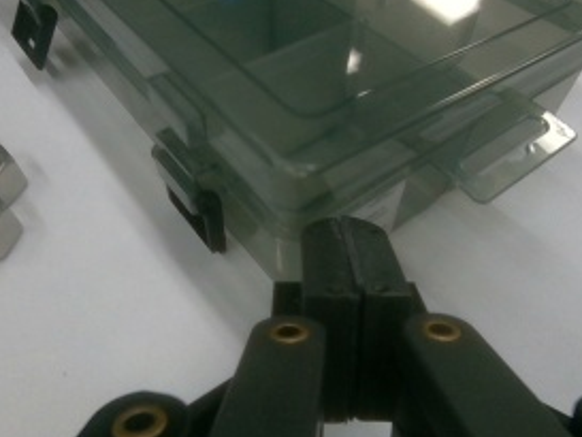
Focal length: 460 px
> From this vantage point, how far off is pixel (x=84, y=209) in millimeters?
151 mm
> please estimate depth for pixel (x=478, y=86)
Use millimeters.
119 mm
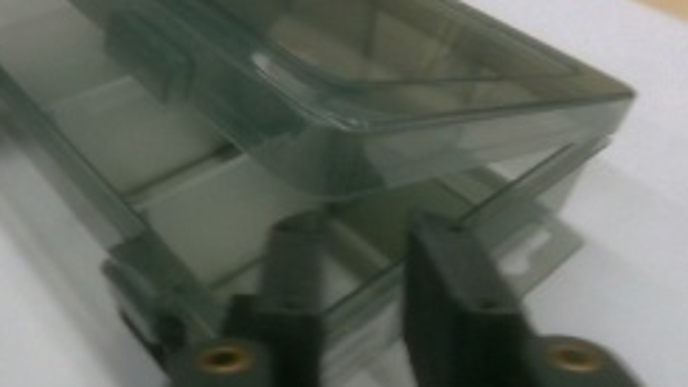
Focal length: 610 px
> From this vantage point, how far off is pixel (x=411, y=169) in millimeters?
117 mm
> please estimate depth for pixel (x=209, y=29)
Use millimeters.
123 mm
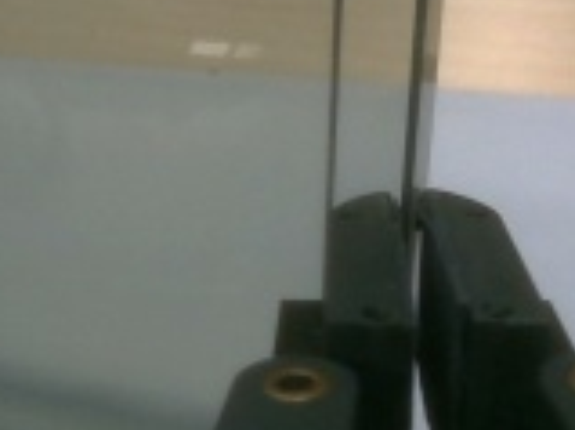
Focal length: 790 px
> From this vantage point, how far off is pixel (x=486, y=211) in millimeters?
104 mm
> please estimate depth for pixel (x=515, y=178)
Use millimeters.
226 mm
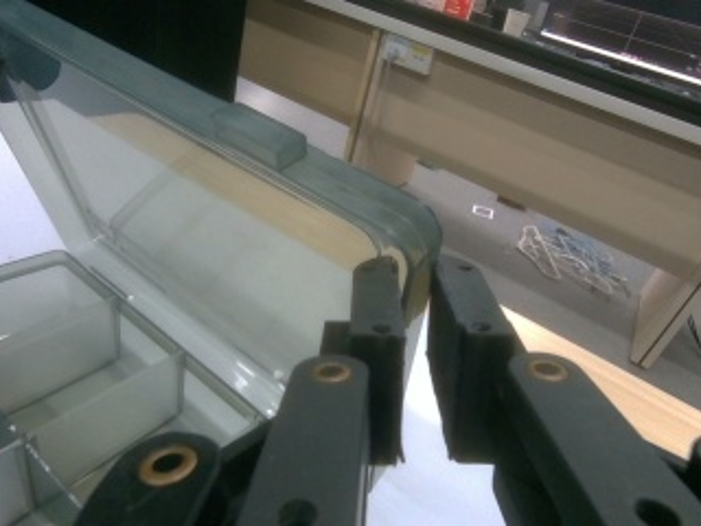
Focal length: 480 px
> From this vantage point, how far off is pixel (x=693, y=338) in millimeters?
1636 mm
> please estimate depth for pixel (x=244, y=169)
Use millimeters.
140 mm
